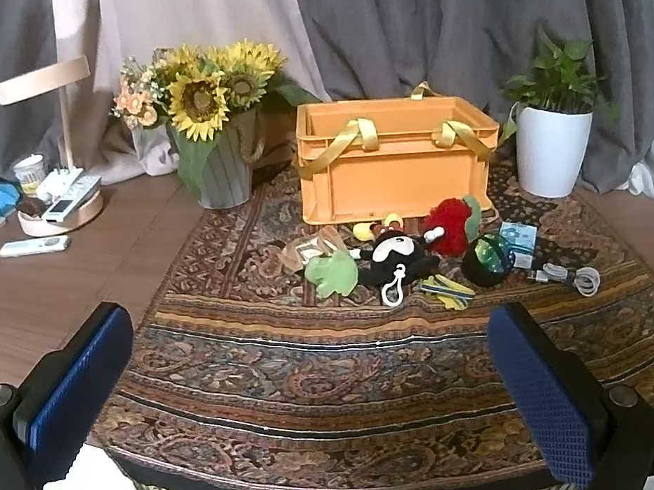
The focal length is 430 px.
[request] the orange crate, width
Report lengths in cm. Answer in JSON.
[reply] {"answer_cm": 28.1}
[request] Compare the light green plush near (332, 274) with the patterned rug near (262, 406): which one is closer to the camera? Answer in JSON.
[reply] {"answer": "patterned rug"}
[request] What is the direct line distance between the orange crate near (428, 151) and the patterned rug near (262, 406) in cm? Answer in JSON.
[reply] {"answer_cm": 39.9}
